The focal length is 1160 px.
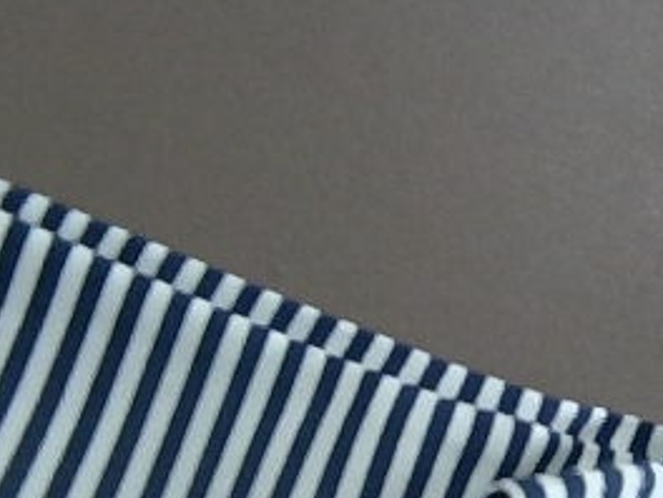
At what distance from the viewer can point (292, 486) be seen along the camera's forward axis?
17.4cm

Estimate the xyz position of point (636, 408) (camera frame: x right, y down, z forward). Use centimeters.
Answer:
(5.0, 2.6, 18.6)

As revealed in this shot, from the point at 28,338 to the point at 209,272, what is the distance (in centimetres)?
2.8

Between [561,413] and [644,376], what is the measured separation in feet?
0.06

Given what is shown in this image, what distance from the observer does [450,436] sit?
0.578ft

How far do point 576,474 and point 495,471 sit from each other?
0.045 ft

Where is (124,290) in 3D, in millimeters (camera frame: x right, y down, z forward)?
(-30, 6, 179)

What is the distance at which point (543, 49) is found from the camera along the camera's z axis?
0.20 metres

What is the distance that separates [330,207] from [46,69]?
47 millimetres

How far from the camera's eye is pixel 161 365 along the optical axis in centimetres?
17.7

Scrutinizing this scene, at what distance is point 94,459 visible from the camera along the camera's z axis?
6.84 inches

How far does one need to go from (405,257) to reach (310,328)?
0.77 inches

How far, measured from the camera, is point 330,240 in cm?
18.8

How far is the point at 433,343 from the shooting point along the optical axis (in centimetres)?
18.6

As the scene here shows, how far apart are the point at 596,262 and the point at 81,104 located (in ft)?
0.28

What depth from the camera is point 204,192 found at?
0.19m

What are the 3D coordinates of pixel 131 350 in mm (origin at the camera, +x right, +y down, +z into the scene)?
(-29, 15, 178)

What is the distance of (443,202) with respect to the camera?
0.19 m
